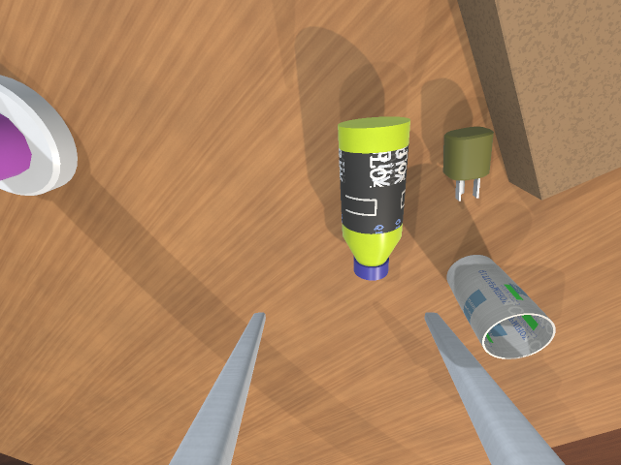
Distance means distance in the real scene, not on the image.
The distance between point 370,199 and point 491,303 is 5 inches.
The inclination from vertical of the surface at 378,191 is 88 deg.
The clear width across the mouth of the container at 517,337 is 2 inches.
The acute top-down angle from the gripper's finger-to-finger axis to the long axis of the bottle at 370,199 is 86 deg.
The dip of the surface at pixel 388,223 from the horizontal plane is 22 deg.
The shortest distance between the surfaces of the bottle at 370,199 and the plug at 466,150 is 1 inch.
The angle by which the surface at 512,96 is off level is 89 deg.
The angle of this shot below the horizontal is 61 deg.
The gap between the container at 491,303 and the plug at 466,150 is 3 inches.
